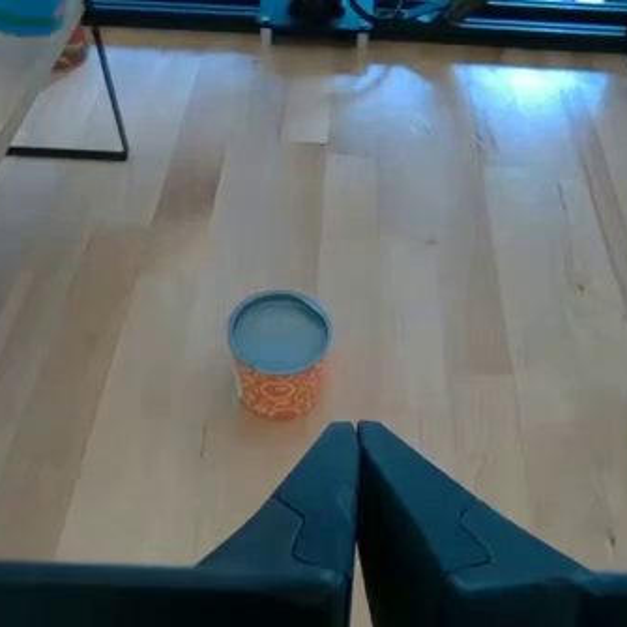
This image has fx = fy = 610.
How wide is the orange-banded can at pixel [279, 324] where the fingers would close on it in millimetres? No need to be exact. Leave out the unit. 56
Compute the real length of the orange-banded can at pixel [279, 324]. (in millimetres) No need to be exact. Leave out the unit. 83
